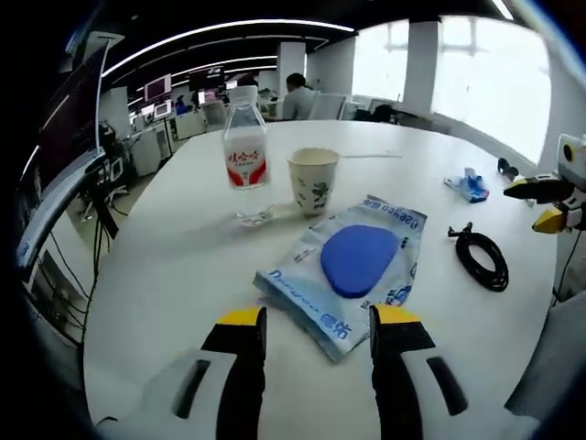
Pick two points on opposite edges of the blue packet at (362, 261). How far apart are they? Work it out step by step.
Actual size: about 7.1 cm
Edges: (328, 240), (382, 274)
Apparent size = sqrt((382 - 328)^2 + (274 - 240)^2) = 64 px
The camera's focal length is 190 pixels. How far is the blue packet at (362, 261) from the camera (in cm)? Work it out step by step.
Depth = focal length * actual size / apparent size = 190 * 7.1 / 64 = 21.1 cm
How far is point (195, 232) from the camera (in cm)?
24.3
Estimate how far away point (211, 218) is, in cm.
26.8
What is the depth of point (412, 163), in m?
0.488
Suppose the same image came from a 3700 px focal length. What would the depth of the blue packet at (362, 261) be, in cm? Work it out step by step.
Depth = focal length * actual size / apparent size = 3700 * 7.1 / 64 = 410.5 cm
